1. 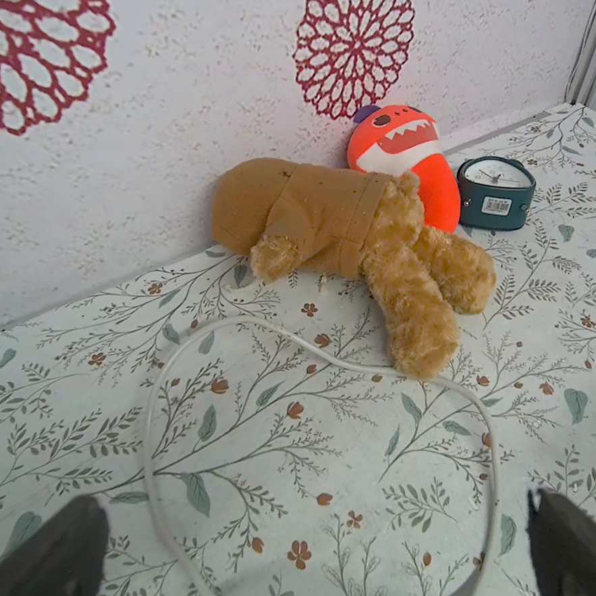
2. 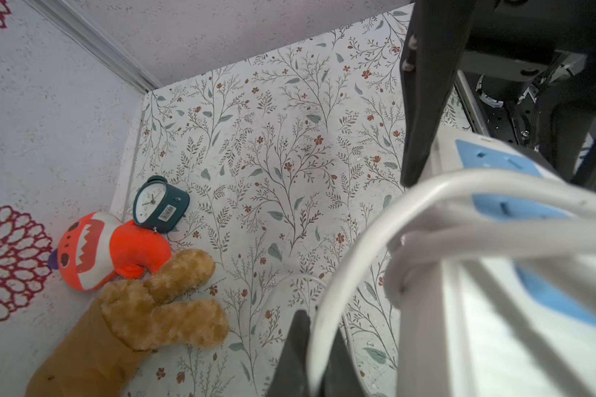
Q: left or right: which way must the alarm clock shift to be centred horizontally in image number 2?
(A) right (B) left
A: (A) right
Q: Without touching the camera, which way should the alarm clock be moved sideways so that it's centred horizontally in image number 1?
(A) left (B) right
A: (A) left
